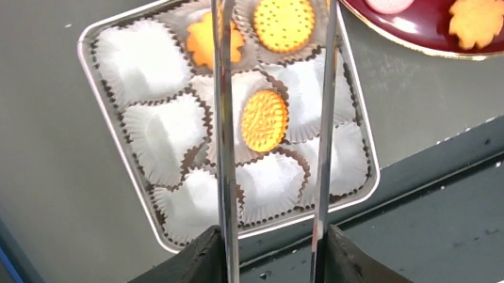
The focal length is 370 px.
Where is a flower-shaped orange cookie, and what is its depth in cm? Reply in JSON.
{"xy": [478, 12], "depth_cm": 28.3}
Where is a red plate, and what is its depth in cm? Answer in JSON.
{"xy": [419, 28], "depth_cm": 29.8}
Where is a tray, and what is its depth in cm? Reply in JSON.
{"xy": [94, 30], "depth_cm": 26.3}
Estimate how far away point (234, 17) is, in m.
0.279
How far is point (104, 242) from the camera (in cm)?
35.4
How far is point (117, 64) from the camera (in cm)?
29.5
